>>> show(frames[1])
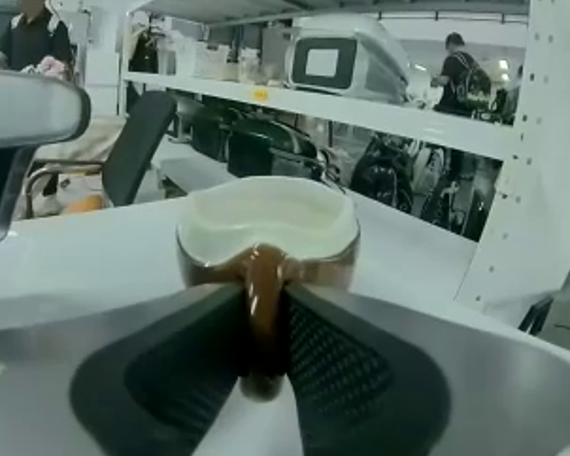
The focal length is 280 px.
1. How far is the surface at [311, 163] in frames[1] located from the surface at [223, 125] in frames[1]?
Roughly 437 millimetres in a straight line.
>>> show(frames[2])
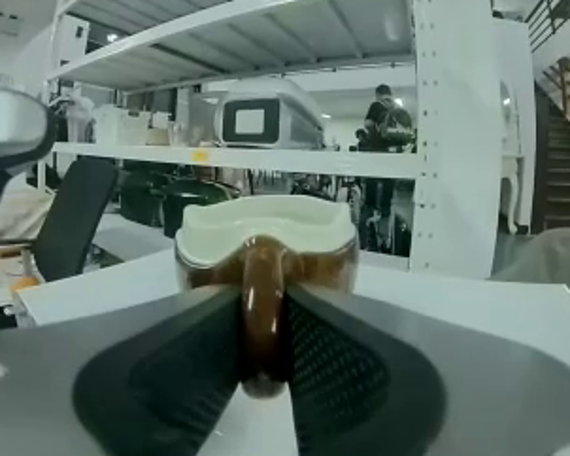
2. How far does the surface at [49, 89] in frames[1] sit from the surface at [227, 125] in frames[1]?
About 1193 millimetres.
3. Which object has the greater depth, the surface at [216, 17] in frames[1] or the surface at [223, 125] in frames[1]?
The surface at [216, 17] in frames[1] is more distant.
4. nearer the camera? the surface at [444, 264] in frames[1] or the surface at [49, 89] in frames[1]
The surface at [49, 89] in frames[1].
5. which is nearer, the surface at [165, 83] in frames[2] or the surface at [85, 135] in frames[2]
The surface at [165, 83] in frames[2] is in front.
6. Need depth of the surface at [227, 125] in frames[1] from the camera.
1187 millimetres or so.
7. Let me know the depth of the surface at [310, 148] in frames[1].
I'd say 1132 millimetres.
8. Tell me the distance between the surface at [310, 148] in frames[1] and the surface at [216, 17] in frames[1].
1135 millimetres or so.
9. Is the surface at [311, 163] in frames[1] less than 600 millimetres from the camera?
Nope
